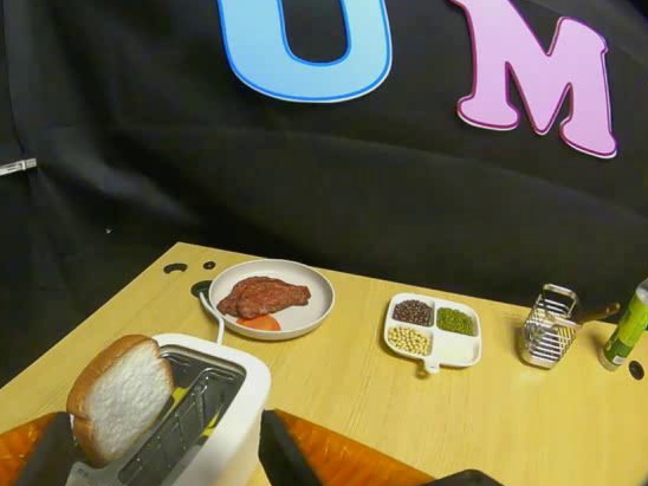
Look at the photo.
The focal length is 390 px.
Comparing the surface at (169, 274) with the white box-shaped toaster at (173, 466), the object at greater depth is the surface at (169, 274).
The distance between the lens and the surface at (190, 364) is 0.268 m.
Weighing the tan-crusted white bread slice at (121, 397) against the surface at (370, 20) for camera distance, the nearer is the tan-crusted white bread slice at (121, 397).
